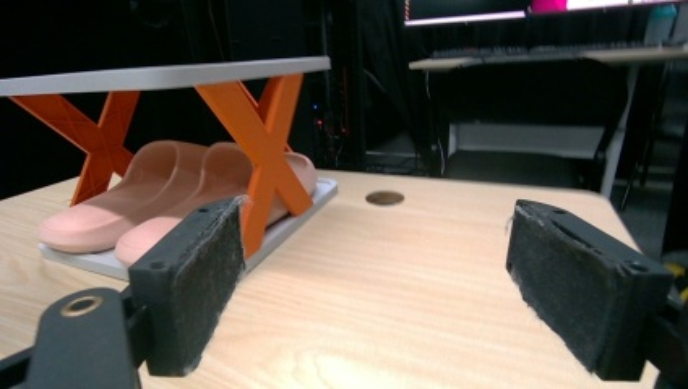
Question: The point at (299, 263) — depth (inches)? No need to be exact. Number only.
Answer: 13

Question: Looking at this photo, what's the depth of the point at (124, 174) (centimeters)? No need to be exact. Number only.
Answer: 44

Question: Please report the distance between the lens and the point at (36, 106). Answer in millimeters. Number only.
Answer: 350

